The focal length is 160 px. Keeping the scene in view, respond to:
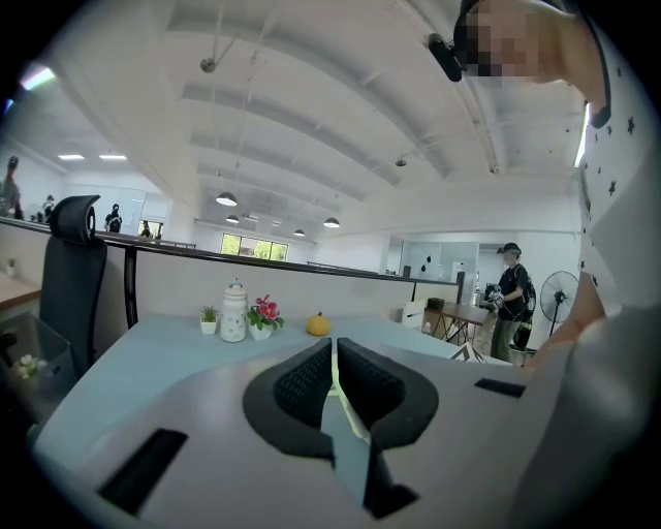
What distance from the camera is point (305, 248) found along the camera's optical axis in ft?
19.981

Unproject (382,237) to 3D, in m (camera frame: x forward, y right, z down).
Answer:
(4.862, 1.648, -0.798)

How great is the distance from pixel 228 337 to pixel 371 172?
4298 mm

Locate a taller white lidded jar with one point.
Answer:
(233, 312)

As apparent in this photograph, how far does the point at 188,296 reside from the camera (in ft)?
1.527

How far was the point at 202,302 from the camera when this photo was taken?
1.622ft

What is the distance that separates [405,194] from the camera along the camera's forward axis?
417.0 centimetres

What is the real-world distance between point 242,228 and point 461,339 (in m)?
7.050

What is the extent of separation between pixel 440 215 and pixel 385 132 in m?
2.332

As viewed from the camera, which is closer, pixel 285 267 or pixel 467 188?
pixel 285 267

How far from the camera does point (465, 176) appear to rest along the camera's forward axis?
8.863 feet

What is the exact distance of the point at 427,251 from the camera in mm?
4984

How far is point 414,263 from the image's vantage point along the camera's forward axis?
5.304 metres

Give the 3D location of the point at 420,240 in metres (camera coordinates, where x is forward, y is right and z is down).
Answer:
(5.063, 3.166, -0.766)

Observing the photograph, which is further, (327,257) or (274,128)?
(327,257)

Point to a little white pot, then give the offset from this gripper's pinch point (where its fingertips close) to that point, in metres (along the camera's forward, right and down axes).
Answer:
[210,318], offset (0.309, -0.407, 0.134)

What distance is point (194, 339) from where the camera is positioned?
356 mm

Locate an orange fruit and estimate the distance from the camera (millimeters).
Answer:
[318,324], 581 millimeters

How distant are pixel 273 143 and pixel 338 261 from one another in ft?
14.984

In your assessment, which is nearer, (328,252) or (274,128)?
(274,128)
